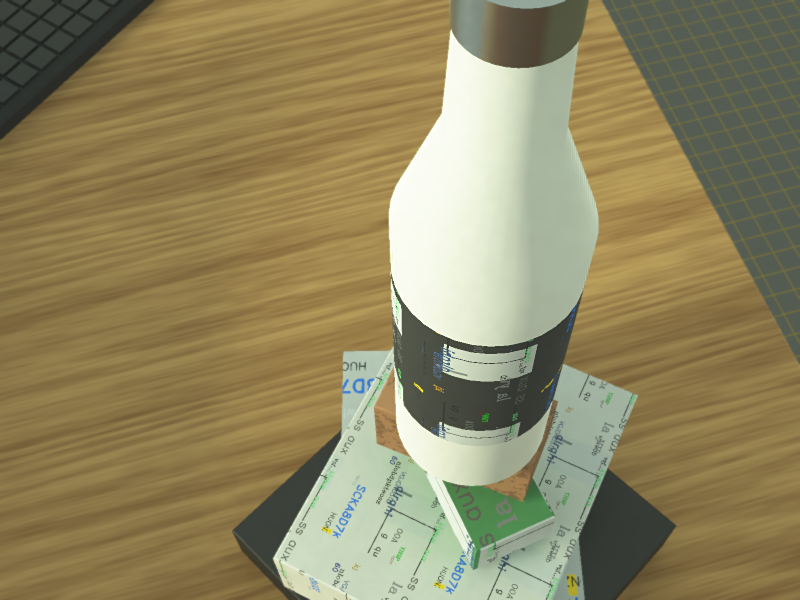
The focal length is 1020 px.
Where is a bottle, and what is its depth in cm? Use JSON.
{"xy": [491, 243], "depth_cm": 26.4}
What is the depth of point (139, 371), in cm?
62.3
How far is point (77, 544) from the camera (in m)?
0.57
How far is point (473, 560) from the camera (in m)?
0.43
